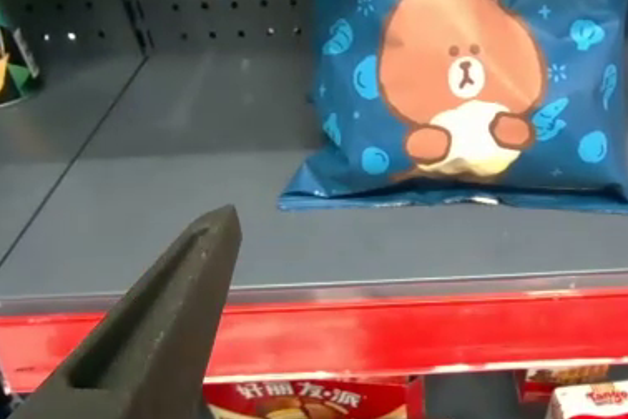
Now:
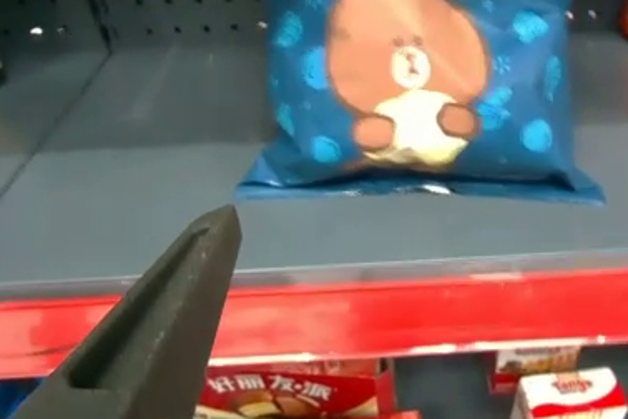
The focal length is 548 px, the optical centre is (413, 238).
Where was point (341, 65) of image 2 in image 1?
[394, 74]
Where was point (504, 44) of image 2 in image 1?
[560, 52]
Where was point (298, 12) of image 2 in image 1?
[349, 19]
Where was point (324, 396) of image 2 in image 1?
[353, 403]
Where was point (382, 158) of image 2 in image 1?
[433, 169]
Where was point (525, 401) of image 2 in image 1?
[559, 412]
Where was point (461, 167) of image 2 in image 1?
[511, 178]
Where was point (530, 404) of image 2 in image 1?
[565, 416]
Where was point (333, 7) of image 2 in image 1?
[388, 15]
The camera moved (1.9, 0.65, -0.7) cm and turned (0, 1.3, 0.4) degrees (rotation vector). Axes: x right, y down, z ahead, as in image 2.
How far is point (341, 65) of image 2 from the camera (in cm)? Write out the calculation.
Same point in image 1: (394, 74)
Lens distortion: small
Without the rotation = (394, 74) rotated by (0, -1.3, -0.4) degrees = (380, 74)
Disparity in x = 380 - 341 = 39 px
Pixels from centre = 380 - 413 = -33 px
Depth = (focal length × move right - pixels from centre × move ahead) / disparity = (548 × 1.9 - (-33) × (-0.7)) / 39 = (1041.2 - 23.1) / 39 = 1018.1 / 39 = 26.1 cm
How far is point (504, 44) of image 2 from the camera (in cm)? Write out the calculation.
Same point in image 1: (560, 52)
Lens distortion: small
Without the rotation = (560, 52) rotated by (0, -1.3, -0.4) degrees = (545, 52)
Disparity in x = 545 - 504 = 41 px
Pixels from centre = 545 - 413 = 132 px
Depth = (focal length × move right - pixels from centre × move ahead) / disparity = (548 × 1.9 - 132 × (-0.7)) / 41 = (1041.2 - (-92.4)) / 41 = 1133.6 / 41 = 27.6 cm
